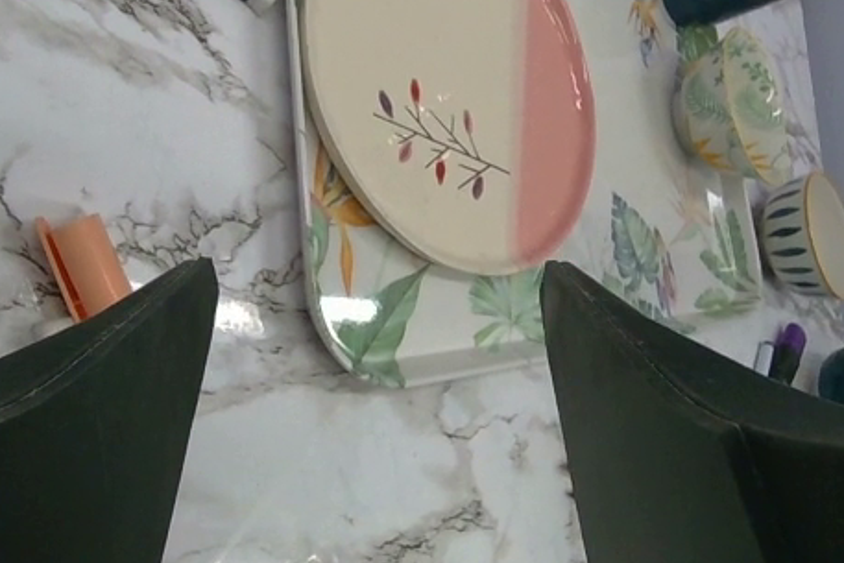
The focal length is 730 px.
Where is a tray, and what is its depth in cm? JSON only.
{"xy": [665, 229], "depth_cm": 51.1}
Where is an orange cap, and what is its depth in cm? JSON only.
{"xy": [82, 257], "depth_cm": 22.3}
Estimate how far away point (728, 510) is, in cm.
6.4
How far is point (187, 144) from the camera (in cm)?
27.6
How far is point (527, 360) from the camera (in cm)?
36.2
